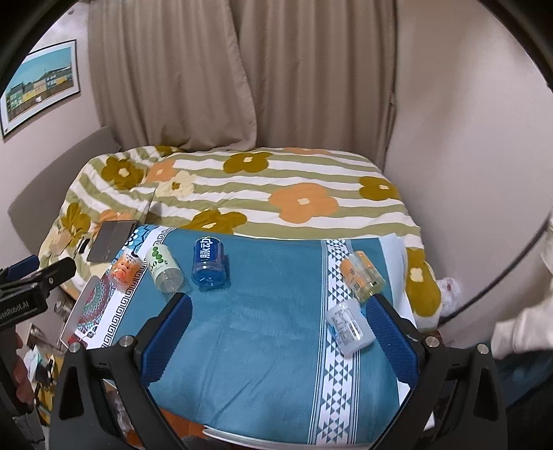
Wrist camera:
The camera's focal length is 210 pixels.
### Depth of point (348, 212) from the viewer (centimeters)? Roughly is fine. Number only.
84

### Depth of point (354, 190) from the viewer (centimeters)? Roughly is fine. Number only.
96

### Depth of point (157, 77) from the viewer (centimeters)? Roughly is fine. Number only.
100

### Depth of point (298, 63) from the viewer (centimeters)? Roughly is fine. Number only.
101

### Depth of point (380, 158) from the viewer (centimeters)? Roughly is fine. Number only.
130

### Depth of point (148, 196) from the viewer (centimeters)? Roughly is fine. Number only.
98

